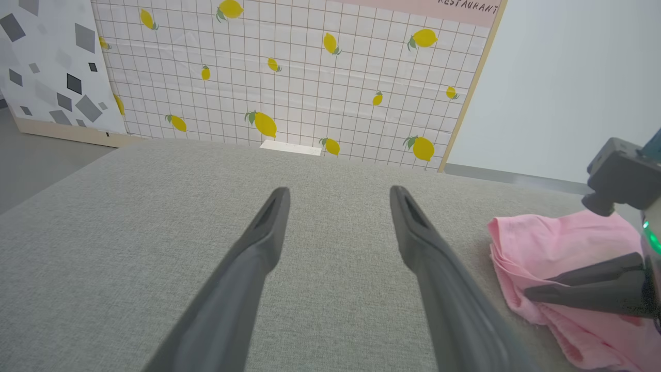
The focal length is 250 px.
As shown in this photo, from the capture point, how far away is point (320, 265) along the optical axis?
22.9cm

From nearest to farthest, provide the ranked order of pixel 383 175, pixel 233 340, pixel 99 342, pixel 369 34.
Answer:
pixel 233 340 → pixel 99 342 → pixel 383 175 → pixel 369 34

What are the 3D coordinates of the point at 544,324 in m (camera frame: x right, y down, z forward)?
(0.181, 0.127, 0.201)

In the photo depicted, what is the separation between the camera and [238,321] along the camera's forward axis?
0.06 m

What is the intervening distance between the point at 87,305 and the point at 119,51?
3.255ft

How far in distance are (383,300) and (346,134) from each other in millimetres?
750

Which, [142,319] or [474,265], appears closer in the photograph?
[142,319]

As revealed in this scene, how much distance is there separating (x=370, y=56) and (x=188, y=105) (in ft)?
2.19

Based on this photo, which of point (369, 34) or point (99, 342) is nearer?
point (99, 342)

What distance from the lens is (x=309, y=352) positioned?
0.555 feet

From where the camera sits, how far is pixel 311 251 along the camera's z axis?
0.789 ft

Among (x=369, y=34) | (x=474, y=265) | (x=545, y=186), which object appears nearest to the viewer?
(x=474, y=265)

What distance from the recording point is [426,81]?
795 mm

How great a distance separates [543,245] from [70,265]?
42.8cm

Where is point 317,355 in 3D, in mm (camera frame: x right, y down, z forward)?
(-8, 124, 168)

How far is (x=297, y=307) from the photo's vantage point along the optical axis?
0.19 metres

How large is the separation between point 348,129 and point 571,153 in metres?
0.96

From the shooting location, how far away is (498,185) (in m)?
0.43

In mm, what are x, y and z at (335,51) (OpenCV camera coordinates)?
(20, -384, 774)

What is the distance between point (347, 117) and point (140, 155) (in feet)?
2.09

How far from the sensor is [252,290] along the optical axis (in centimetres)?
7.1

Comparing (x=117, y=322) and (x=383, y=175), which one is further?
(x=383, y=175)

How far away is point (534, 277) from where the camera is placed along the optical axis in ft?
0.66
